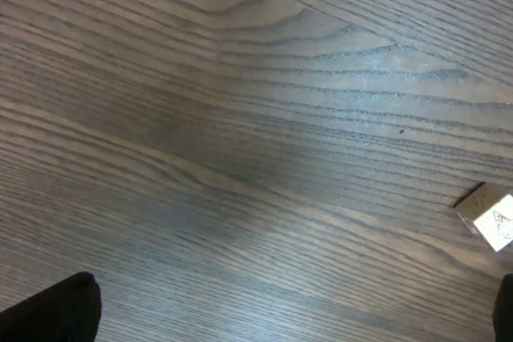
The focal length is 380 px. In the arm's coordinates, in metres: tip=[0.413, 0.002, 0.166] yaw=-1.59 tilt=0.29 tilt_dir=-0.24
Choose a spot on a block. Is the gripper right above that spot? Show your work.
Block: at (492, 215)
Spot straight below the gripper: (274, 167)
Offset right in the image ≈ 0.144 m
Offset up in the image ≈ -0.026 m
Image right, in the arm's axes = (cos(yaw), sin(yaw)) = (cos(-1.59), sin(-1.59)) = (-0.019, -1.000)
Image up, in the arm's axes = (-sin(yaw), cos(yaw)) = (1.000, -0.019)
Move = offset right * image right + offset up * image up = 0.144 * (-0.019, -1.000) + (-0.026) * (1.000, -0.019) = (-0.029, -0.144) m
Target = tip + move = (0.413, 0.002) + (-0.029, -0.144) = (0.384, -0.142) m
Distance to move = sqrt((-0.029)^2 + (-0.144)^2) = 0.147 m
Lined up (within 0.02 m)? 0.147 >= 0.02, so no
